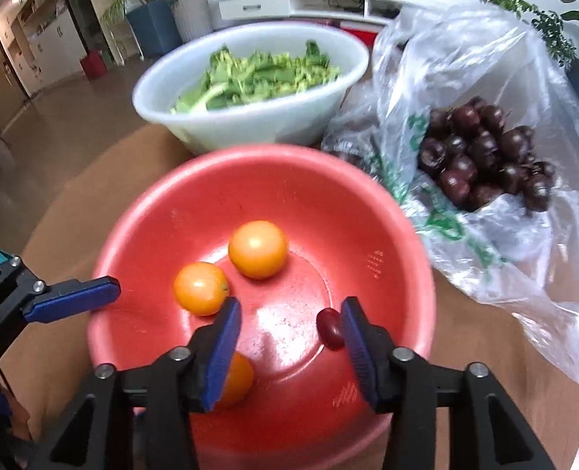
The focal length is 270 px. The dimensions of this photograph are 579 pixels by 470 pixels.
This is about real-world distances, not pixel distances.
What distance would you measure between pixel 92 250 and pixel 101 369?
0.683 ft

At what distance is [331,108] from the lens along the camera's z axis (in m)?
0.20

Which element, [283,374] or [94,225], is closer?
[283,374]

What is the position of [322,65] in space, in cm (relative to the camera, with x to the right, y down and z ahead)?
(3.8, -19.5, 26.2)

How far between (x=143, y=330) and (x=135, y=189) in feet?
0.55

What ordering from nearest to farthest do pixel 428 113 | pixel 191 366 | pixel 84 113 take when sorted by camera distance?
pixel 191 366, pixel 428 113, pixel 84 113

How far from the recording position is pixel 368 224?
0.15m

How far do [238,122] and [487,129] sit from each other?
213 millimetres

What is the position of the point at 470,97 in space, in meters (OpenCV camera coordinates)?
(0.167, -0.127, 0.180)

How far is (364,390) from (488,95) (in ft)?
0.91

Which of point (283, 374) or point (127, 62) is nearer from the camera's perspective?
point (283, 374)

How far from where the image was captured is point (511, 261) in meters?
0.13

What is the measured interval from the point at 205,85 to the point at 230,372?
26.6 cm

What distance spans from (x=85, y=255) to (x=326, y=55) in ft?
1.13

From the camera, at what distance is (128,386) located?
2.46 inches

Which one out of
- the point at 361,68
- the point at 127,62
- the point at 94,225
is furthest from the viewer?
the point at 127,62

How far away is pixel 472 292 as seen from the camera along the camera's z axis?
136 mm

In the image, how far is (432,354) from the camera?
0.15m

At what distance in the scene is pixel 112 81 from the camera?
1679 millimetres

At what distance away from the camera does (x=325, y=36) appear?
250 millimetres

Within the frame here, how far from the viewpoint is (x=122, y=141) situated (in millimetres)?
305

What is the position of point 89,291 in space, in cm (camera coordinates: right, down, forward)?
(-10.5, 3.0, 10.9)

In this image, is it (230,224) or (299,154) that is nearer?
(299,154)
